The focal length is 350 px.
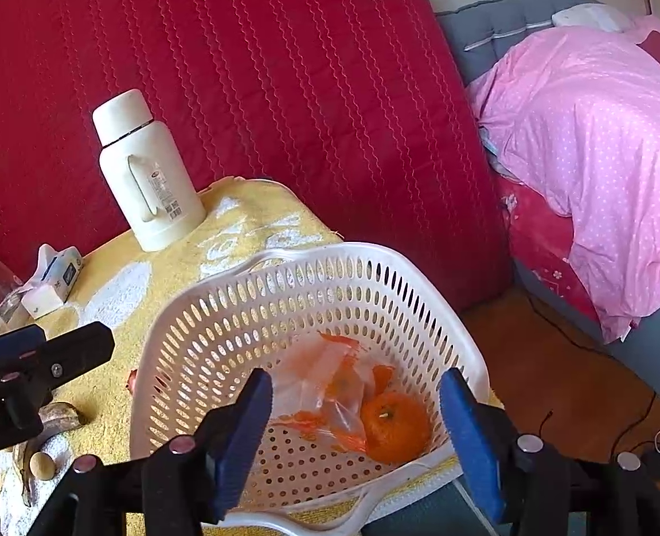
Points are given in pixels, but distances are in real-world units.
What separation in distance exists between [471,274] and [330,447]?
1055 millimetres

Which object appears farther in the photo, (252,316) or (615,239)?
(615,239)

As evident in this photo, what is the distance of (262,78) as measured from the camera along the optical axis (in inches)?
33.21

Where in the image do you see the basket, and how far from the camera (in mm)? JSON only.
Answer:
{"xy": [299, 262], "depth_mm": 234}

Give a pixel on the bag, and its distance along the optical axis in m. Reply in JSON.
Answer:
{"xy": [333, 388], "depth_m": 0.172}

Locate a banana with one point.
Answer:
[52,417]

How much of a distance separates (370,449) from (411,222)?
36.30 inches

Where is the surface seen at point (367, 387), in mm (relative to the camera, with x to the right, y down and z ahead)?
(19, 63, 178)

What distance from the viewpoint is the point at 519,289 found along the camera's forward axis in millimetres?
1163

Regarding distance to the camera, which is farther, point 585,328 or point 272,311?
point 585,328

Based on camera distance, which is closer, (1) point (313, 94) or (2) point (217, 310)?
(2) point (217, 310)

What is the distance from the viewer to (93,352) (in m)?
0.122

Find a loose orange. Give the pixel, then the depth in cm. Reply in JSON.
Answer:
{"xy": [394, 428], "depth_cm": 15.6}

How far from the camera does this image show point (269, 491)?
16.7 centimetres

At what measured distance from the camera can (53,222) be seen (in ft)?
2.533

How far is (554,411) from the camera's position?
2.486 ft

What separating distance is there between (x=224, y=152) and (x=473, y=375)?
2.896 feet

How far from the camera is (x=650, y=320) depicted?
1.972ft

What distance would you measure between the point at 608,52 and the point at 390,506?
134.5 centimetres

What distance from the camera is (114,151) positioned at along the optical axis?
41.4 centimetres

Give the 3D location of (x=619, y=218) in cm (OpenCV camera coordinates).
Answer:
(70.1, -13.5, 64.3)
